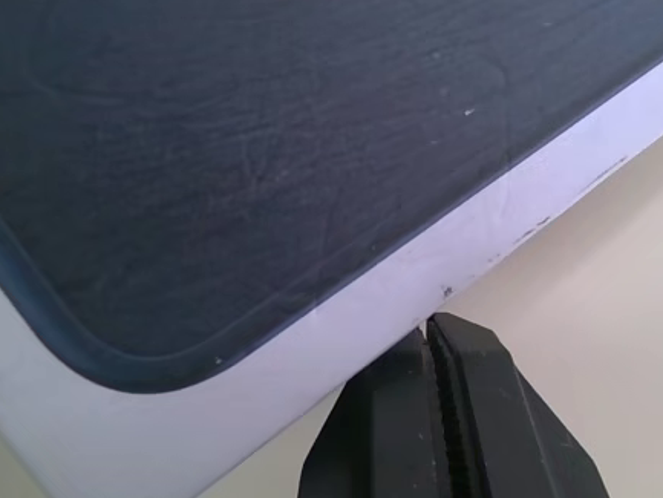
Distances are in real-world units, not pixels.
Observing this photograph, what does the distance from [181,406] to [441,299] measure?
0.036 meters

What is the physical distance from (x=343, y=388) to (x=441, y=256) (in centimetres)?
2.3

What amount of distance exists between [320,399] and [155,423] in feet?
0.064

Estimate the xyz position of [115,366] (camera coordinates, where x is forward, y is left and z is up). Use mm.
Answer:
(71, 25, -14)

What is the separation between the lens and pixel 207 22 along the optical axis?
3.42 inches

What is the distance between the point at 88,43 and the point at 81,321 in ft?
0.119

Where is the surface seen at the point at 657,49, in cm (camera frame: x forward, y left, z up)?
(10.5, -5.7, 3.5)

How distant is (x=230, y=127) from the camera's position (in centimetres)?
8.4

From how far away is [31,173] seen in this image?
0.249 ft

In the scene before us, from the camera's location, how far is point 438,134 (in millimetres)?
91

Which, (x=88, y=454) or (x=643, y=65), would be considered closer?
(x=88, y=454)

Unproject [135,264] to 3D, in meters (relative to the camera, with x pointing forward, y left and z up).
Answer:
(0.076, 0.024, -0.002)

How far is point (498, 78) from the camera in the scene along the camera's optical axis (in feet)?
0.313

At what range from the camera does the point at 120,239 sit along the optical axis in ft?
0.250

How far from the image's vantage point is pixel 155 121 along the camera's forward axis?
8.1 centimetres

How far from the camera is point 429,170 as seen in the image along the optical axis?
0.290ft

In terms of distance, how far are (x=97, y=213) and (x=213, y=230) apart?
14mm

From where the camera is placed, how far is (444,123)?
0.091 m

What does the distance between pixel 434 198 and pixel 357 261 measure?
0.050ft

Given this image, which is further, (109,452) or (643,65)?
(643,65)
